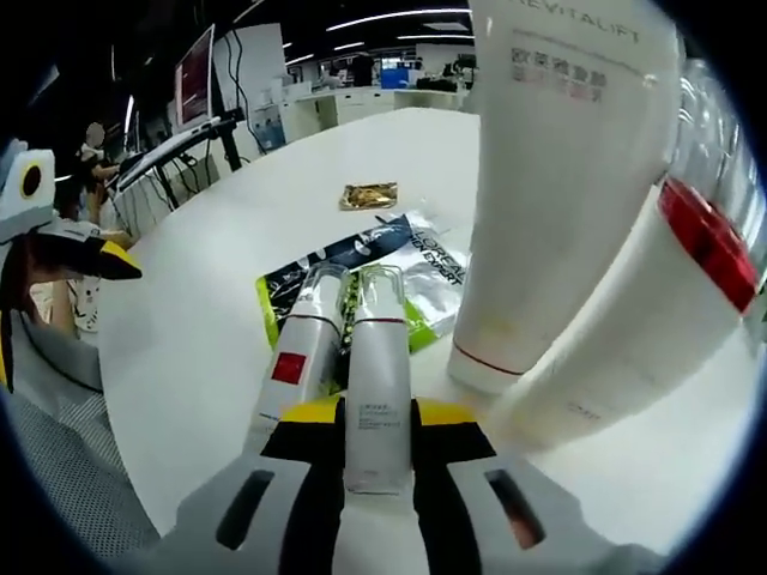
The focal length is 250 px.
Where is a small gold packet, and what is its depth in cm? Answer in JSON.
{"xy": [368, 194], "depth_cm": 28.4}
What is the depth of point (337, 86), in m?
3.244
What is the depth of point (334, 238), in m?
0.231
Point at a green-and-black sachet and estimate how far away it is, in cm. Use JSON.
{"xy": [281, 285], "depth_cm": 19.2}
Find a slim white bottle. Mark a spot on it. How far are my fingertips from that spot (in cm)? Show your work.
Where the fingertips would meet: at (401, 392), depth ≈ 12.8 cm
Slim white bottle: at (374, 385), depth ≈ 10.1 cm
Forward = object depth - fingertip depth = 10.1 - 12.8 = -2.7 cm
Right of the fingertips ≈ -1.4 cm
Down from the fingertips ≈ -1.5 cm
Straight-line distance = √(forward² + right² + down²) = √((-2.7)² + (-1.4)² + (-1.5)²) = 3.4 cm
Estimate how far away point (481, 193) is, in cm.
6.4
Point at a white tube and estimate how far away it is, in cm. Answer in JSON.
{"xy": [554, 180], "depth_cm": 4.6}
